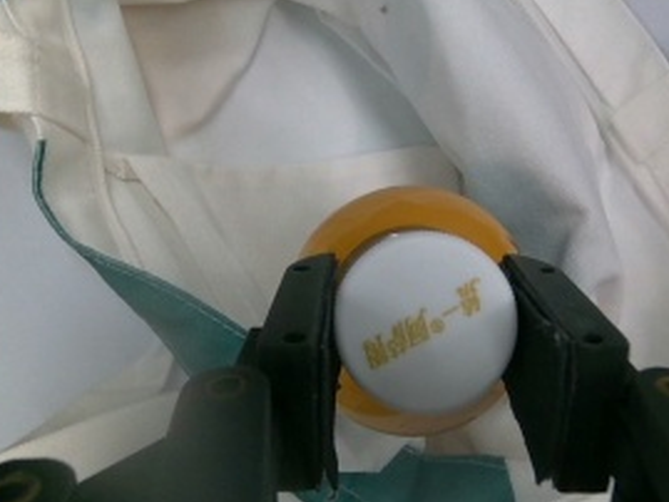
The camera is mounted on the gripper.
<question>Looking at this photo, is the white cap near <424, 324> or point <580, 127> farther from where the picture was taken?</question>
<answer>Point <580, 127></answer>
<question>I need to know which of point <6, 485> and point <162, 8> is farther from the camera.</question>
<answer>Point <162, 8></answer>
<question>Which is nearest the camera out of point <78, 192> and point <165, 157>?</question>
<answer>Point <78, 192></answer>
<question>What's the z-distance of point <162, 232> from the camera?</question>
<answer>Approximately 7.8 in</answer>
<question>Can you measure point <78, 192> to the white cap near <424, 324>?</question>
<answer>Approximately 5.4 in</answer>
<question>Estimate the camera's range to point <627, 123>.</question>
<answer>Approximately 8.2 in</answer>
